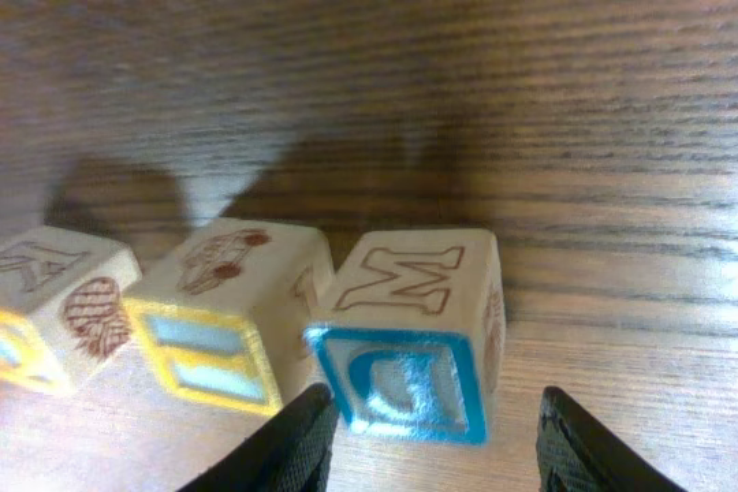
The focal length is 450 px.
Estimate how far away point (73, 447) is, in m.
0.22
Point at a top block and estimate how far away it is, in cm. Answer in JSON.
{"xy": [405, 332], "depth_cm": 7.3}
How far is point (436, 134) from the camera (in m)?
0.08
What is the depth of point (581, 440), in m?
0.07
